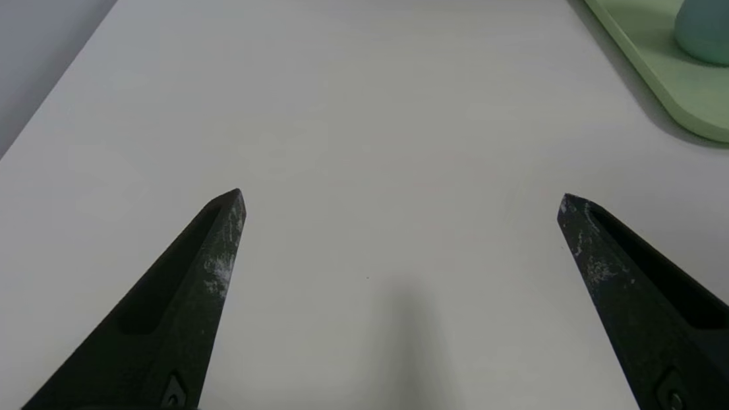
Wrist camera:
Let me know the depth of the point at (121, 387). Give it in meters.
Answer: 0.064 m.
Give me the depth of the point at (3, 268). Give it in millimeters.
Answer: 215 mm.
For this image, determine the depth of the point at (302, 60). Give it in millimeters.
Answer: 330 mm.
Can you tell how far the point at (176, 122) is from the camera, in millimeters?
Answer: 286 mm.
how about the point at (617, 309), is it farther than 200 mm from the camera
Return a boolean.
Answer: False
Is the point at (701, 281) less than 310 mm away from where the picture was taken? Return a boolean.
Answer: True
